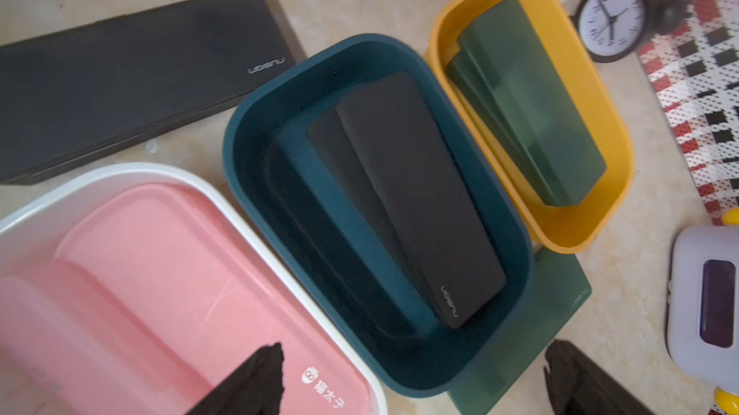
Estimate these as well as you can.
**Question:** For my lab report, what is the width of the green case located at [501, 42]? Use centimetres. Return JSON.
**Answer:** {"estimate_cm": 7.3}

